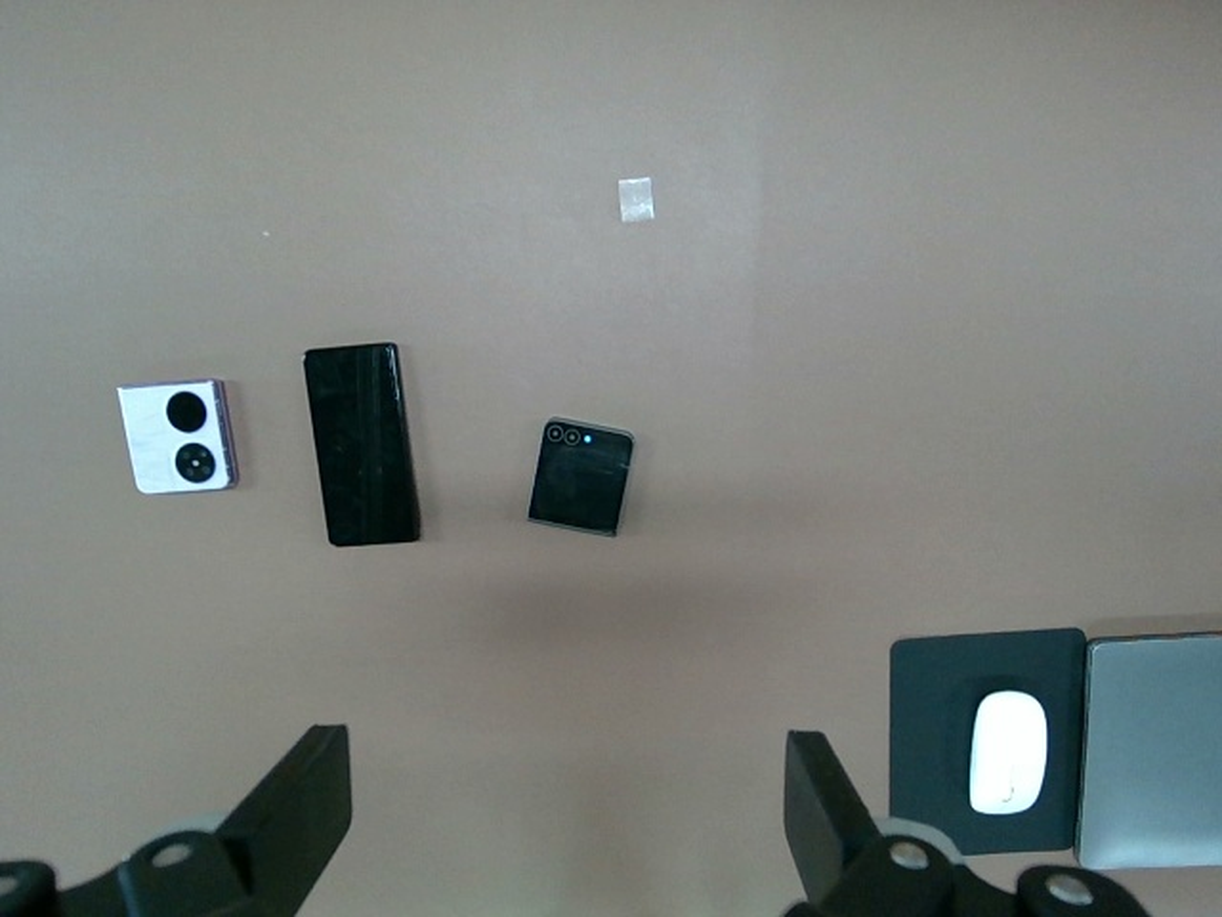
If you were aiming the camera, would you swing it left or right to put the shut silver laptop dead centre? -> Right
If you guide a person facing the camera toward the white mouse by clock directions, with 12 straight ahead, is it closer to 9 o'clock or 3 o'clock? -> 9 o'clock
